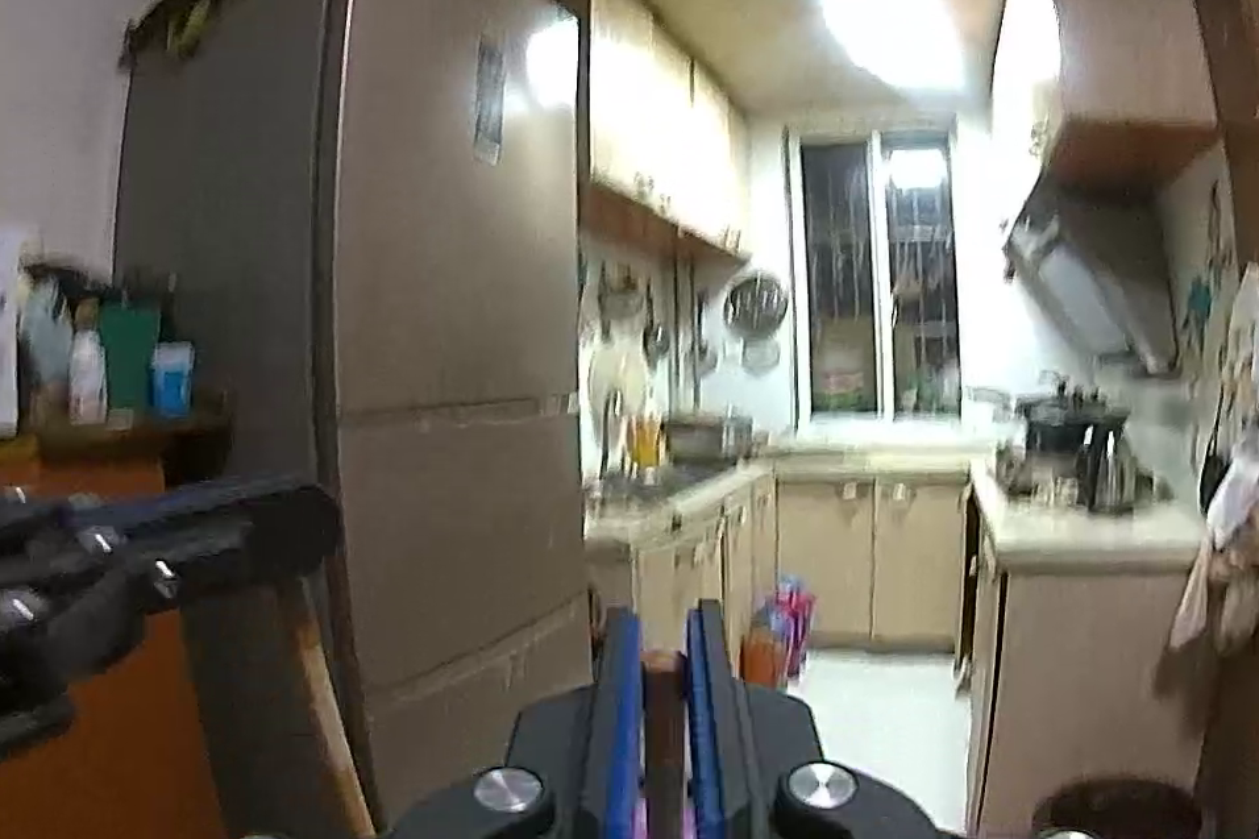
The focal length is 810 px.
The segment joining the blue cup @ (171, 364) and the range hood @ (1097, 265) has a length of 215.9 centimeters.
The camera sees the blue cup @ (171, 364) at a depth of 86.6 centimeters.
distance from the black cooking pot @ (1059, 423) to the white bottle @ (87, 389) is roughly 212.1 centimeters
